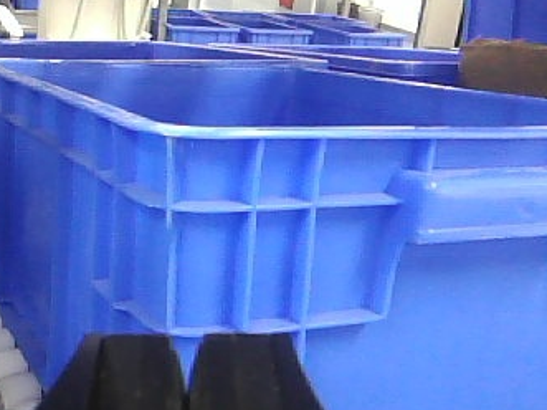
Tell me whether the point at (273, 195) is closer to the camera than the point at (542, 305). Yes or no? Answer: Yes
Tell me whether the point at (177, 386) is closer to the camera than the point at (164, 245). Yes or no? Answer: Yes
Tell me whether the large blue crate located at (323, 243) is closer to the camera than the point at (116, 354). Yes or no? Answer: No
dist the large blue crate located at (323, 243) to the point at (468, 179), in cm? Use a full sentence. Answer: The large blue crate located at (323, 243) and the point at (468, 179) are 6.6cm apart.
